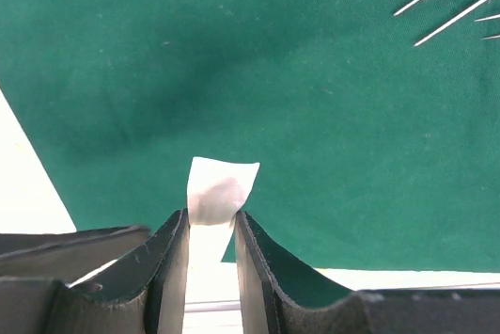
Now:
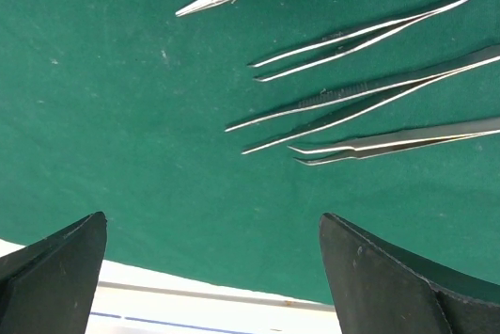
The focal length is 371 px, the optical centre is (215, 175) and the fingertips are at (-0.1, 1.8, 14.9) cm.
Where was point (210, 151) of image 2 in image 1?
[369, 59]
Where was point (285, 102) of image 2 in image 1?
out of view
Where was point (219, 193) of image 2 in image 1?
[378, 123]
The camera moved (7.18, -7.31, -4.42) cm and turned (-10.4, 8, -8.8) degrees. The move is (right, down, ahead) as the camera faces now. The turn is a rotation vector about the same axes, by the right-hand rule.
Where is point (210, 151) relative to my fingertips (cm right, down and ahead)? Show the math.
Same point in image 1: (369, 59)
Lens distortion: small
Without the rotation = (369, 59) rotated by (10.4, -8, 8.8) degrees = (341, 11)
Disparity in y = 11 - 151 = -140 px
Pixels from centre = 11 - 175 = -164 px
Depth = (focal length * move down - pixels from centre * move ahead) / disparity = (371 * (-7.31) - (-164) * (-4.42)) / (-140) = (-2712.01 - 724.88) / (-140) = -3436.89 / (-140) = 24.5 cm
Right of the camera = (x - centre x) * depth / focal length = (210 - 215) * 24.5 / 371 = -0.3 cm
Down from the camera = (y - centre y) * depth / focal length = (151 - 175) * 24.5 / 371 = -1.6 cm
From the fingertips = (right, down, depth) - fingertips = (-0.3, -1.6, 24.5) - (-0.1, 1.8, 14.9) = (-0.2, -3.4, 9.6) cm
Would closing now pinch that exact spot? no
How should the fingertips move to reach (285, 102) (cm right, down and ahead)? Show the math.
Same point in image 1: out of view, so can't triangulate
Depth by eye: about 20.4 cm
Right of the camera = (x - centre x) * depth / focal length = (285 - 215) * 20.4 / 371 = 3.8 cm
Down from the camera = (y - centre y) * depth / focal length = (102 - 175) * 20.4 / 371 = -4.0 cm
From the fingertips = (right, down, depth) - fingertips = (3.8, -4.0, 20.4) - (-0.1, 1.8, 14.9) = (3.9, -5.8, 5.5) cm
Would closing now pinch that exact spot? no
